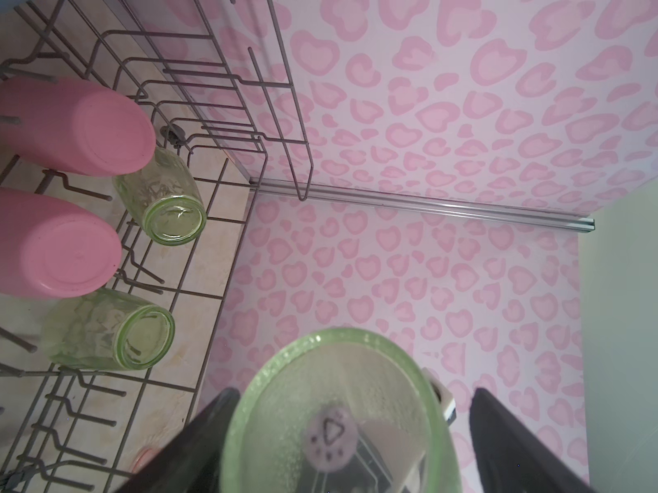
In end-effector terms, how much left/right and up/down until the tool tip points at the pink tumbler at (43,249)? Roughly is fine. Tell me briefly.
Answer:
Adjust 20cm left and 0cm up.
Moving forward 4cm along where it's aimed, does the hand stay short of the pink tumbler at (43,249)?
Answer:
yes
